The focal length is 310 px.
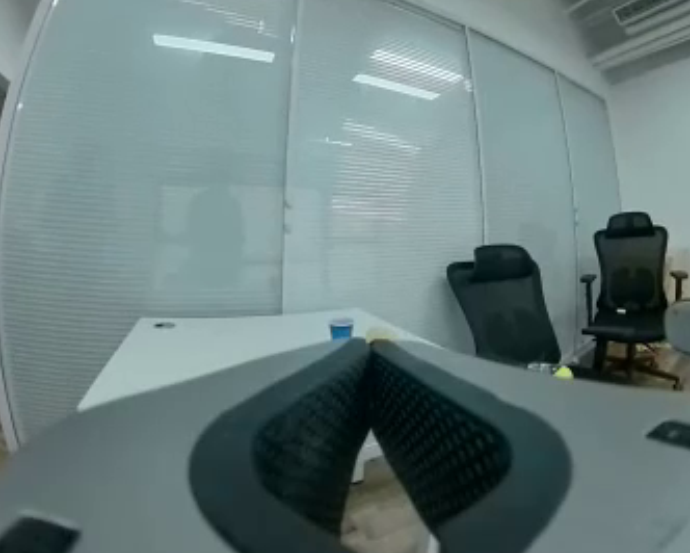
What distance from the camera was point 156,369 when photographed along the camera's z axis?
0.625 meters

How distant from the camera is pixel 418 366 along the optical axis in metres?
0.097

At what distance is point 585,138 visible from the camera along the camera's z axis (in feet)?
6.597

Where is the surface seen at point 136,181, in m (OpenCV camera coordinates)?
(-0.714, -0.279, 0.923)

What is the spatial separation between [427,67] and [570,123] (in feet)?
4.923

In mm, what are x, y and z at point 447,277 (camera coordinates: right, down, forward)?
(461, 17, 1393)

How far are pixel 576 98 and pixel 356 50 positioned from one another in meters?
2.152

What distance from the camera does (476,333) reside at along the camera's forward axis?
127.5cm

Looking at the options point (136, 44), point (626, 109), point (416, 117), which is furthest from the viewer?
point (626, 109)

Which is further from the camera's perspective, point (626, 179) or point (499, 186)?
point (626, 179)

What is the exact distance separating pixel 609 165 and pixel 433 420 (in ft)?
11.113

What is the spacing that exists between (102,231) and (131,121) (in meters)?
0.390

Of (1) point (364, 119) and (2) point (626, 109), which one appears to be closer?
(1) point (364, 119)

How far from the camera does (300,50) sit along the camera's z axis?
1.065 metres

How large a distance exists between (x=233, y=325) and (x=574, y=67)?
10.699 feet

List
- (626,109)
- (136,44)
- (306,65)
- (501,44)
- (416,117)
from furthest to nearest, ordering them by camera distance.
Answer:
(626,109) > (501,44) > (416,117) > (306,65) > (136,44)

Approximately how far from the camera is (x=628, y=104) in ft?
6.999

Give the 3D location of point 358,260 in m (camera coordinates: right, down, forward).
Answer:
(0.054, -0.062, 1.282)

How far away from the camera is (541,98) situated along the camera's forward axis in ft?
5.690

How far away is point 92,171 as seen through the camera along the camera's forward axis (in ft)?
2.811

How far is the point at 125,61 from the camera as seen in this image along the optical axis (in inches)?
32.31

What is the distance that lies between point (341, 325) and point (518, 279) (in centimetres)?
97.5
